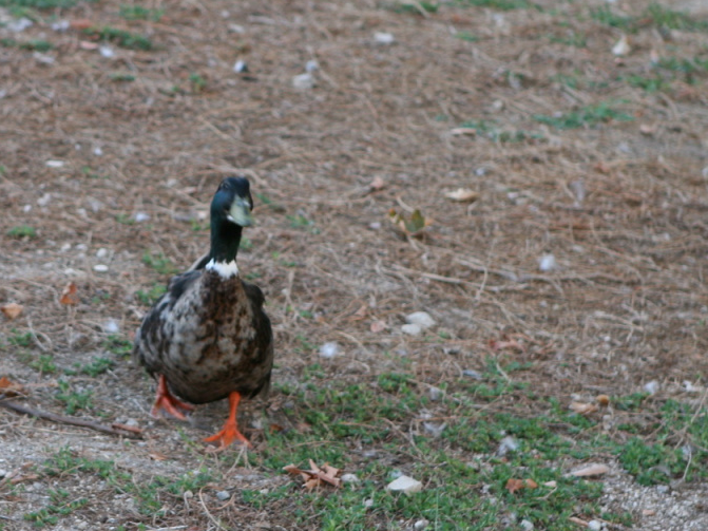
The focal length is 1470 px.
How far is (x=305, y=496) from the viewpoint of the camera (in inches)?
172

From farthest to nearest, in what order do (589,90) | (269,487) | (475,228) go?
(589,90) → (475,228) → (269,487)

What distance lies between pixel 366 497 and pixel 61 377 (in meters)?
1.12

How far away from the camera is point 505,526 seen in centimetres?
432

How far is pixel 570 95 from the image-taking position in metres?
7.04

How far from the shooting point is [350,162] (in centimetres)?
632

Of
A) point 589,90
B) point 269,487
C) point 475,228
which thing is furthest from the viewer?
point 589,90

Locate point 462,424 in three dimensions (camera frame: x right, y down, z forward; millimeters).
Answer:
(336, 503, 4777)

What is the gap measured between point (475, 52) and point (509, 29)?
366 mm

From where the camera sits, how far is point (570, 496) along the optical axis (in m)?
4.47

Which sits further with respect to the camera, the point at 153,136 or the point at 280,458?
the point at 153,136

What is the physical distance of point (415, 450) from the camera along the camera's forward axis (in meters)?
4.62

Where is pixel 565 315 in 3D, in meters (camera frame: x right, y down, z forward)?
(0.75, 0.17, 5.46)

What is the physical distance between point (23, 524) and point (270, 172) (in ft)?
7.95

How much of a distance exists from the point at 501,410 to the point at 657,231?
148cm

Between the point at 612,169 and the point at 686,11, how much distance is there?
1.95 meters

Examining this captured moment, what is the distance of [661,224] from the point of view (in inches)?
240

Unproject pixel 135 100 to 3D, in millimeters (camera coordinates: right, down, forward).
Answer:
(-979, -740, 6525)

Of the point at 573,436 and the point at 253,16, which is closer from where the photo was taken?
the point at 573,436

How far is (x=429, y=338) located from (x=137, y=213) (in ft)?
4.27

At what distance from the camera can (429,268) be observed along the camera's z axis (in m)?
5.65

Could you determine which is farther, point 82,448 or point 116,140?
point 116,140

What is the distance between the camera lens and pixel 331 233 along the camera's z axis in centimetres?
578
